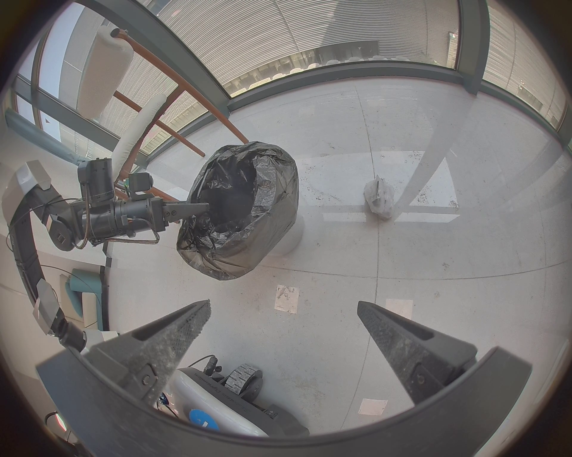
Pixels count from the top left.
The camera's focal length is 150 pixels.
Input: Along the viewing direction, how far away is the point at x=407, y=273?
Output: Around 0.325m.
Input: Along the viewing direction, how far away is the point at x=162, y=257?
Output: Around 0.766m.
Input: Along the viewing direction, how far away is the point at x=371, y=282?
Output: Around 0.358m.
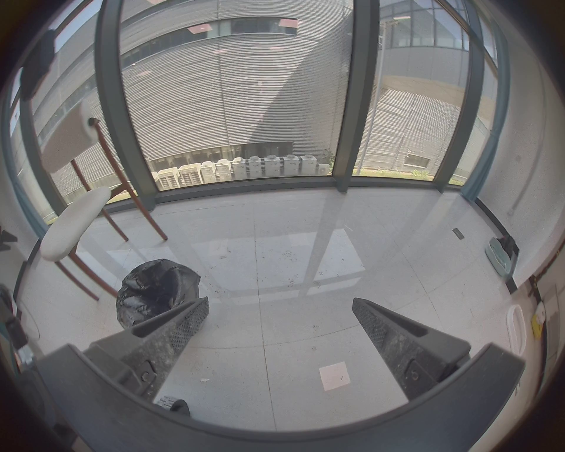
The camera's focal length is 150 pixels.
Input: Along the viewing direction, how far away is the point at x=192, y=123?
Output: Around 0.752m.
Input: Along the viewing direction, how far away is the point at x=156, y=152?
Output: Around 0.811m.
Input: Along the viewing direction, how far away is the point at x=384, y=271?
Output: Around 0.653m.
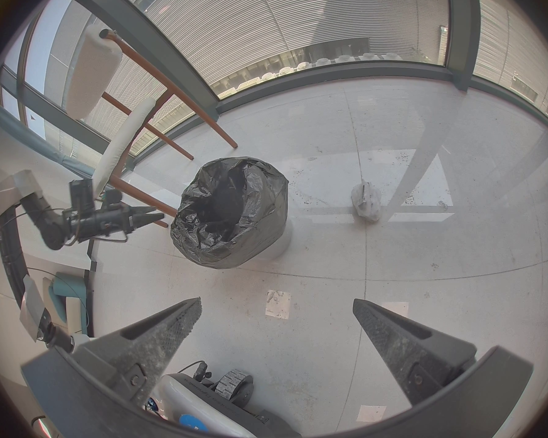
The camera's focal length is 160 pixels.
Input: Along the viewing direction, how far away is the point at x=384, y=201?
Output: Around 0.400m.
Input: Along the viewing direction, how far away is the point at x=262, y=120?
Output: Around 0.731m.
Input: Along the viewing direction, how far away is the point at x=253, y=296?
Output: Around 0.471m.
